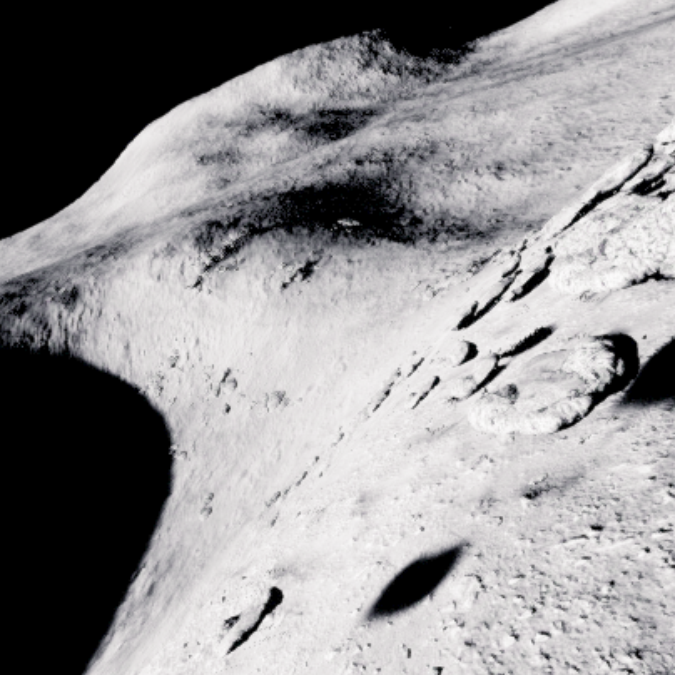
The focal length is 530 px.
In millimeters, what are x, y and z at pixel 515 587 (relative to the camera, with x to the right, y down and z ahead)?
(870, 1230, 2529)

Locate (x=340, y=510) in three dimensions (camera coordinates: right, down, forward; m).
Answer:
(0.02, 1.96, 5.85)

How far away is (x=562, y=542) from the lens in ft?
8.57

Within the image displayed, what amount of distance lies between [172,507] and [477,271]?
27949 millimetres

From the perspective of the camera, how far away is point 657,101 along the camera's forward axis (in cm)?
6478

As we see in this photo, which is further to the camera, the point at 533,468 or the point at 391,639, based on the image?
the point at 533,468

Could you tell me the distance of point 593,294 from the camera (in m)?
6.63

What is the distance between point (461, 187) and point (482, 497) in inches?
2753

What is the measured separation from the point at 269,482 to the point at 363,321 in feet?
54.6

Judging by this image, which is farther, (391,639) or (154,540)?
(154,540)

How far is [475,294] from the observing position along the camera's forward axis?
2401cm

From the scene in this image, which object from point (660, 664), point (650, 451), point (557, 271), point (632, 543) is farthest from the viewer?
point (557, 271)

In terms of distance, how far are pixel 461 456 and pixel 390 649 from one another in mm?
2223

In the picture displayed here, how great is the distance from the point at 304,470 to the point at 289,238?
41.4 meters

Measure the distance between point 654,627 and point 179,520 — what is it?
39.1 meters

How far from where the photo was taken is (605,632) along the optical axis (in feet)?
6.32

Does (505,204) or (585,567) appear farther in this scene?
(505,204)

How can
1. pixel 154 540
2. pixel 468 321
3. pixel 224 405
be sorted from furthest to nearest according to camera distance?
pixel 224 405 → pixel 154 540 → pixel 468 321

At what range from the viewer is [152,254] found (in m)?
71.4

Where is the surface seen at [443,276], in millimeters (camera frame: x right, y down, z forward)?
(7745, -4303, 39939)

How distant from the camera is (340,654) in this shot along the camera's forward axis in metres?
3.05

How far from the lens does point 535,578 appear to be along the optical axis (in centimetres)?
249

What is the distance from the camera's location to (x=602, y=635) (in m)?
1.92
